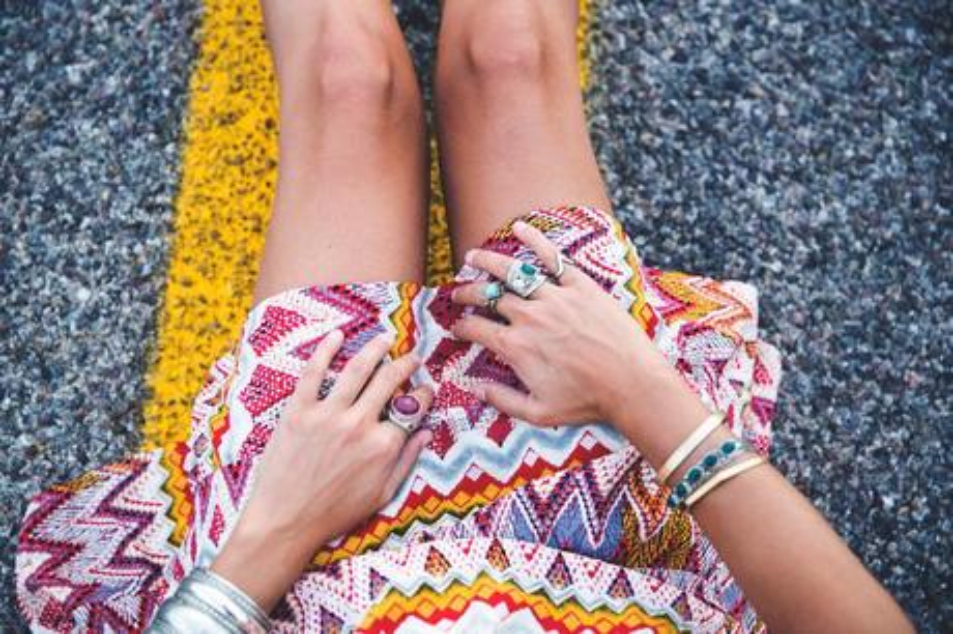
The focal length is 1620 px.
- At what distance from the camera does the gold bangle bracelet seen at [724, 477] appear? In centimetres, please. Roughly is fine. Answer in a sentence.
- The estimated depth of the gold bangle bracelet seen at [724, 477] from the camera is 103 cm.
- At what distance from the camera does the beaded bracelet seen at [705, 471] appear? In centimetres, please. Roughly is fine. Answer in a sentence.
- The estimated depth of the beaded bracelet seen at [705, 471] from the camera is 104 cm.
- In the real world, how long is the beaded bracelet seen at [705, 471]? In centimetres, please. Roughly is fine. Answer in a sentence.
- Along its longest axis, the beaded bracelet seen at [705, 471] measures 6 cm.
